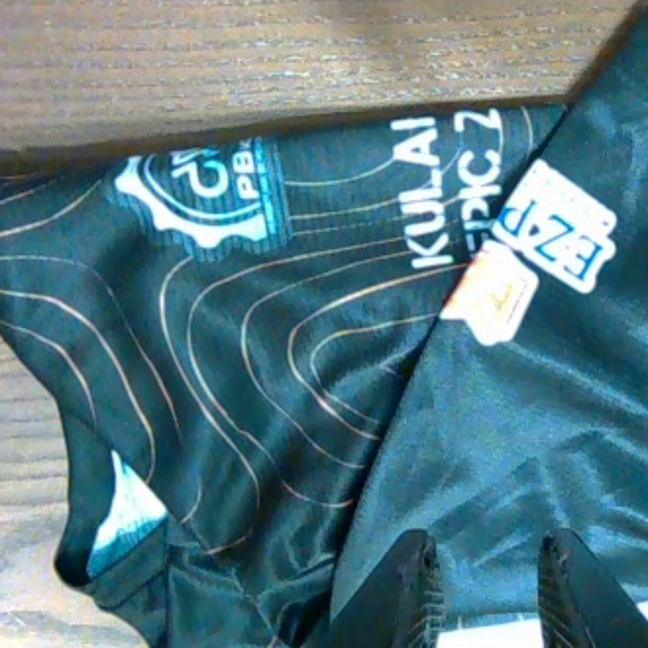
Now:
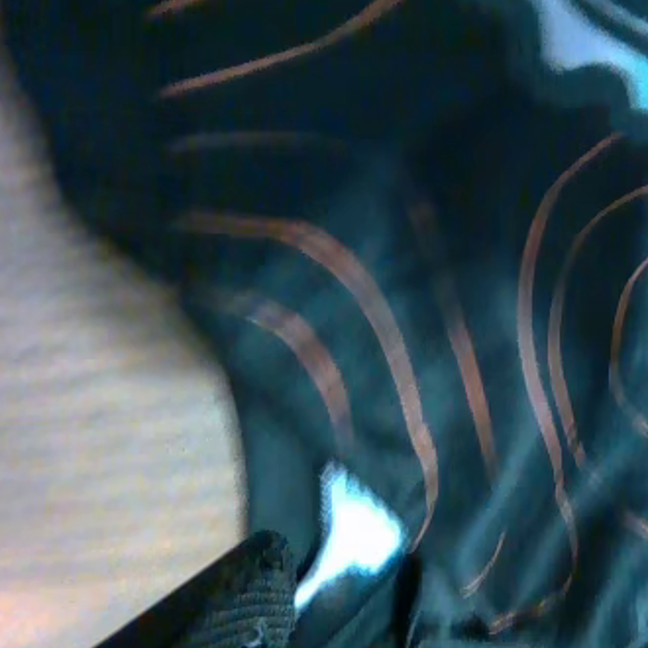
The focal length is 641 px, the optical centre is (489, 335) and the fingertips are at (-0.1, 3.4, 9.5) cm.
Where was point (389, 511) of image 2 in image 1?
[133, 470]
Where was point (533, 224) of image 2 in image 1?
[160, 298]
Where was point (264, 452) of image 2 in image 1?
[76, 430]
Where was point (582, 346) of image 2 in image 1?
[212, 363]
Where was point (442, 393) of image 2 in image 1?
[146, 390]
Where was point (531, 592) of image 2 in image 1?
[228, 530]
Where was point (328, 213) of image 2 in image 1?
[60, 291]
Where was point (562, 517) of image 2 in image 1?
[249, 476]
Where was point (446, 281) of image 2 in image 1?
[128, 327]
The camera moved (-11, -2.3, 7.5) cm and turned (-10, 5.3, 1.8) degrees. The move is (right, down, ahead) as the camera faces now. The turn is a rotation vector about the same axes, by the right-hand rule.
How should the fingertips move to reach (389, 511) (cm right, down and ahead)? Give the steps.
Same point in image 1: (133, 470)
Lens distortion: small
Without the rotation = (133, 470) rotated by (10, -5.3, -1.8) degrees = (63, 373)
Shift in x = 63 − 389 = -326 px
Pixels from centre = 63 − 489 = -426 px
Depth = (focal length × move right − pixels from centre × move ahead) / shift = (641 × (-11) − (-426) × 7.5) / (-326) = (-7051 − (-3195)) / (-326) = -3856 / (-326) = 11.8 cm
Right of the camera = (x − centre x) × depth / focal length = (389 − 489) × 11.8 / 641 = -1.8 cm
Down from the camera = (y − centre y) × depth / focal length = (511 − 335) × 11.8 / 641 = 3.2 cm
From the fingertips = (right, down, depth) − fingertips = (-1.8, 3.2, 11.8) − (-0.1, 3.4, 9.5) = (-1.7, -0.2, 2.3) cm
If I closed now, would that point be between the fingertips? no
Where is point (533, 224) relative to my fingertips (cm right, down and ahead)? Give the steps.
Same point in image 1: (160, 298)
Lens distortion: small
Without the rotation = (160, 298) rotated by (10, -5.3, -1.8) degrees = (68, 190)
Shift in x = 68 − 533 = -465 px
Pixels from centre = 68 − 489 = -421 px
Depth = (focal length × move right − pixels from centre × move ahead) / shift = (641 × (-11) − (-421) × 7.5) / (-465) = (-7051 − (-3157.5)) / (-465) = -3893.5 / (-465) = 8.4 cm
Right of the camera = (x − centre x) × depth / focal length = (533 − 489) × 8.4 / 641 = 0.6 cm
Down from the camera = (y − centre y) × depth / focal length = (224 − 335) × 8.4 / 641 = -1.5 cm
From the fingertips = (right, down, depth) − fingertips = (0.6, -1.5, 8.4) − (-0.1, 3.4, 9.5) = (0.7, -4.9, -1.1) cm
If I closed now, would that point be between the fingertips? no
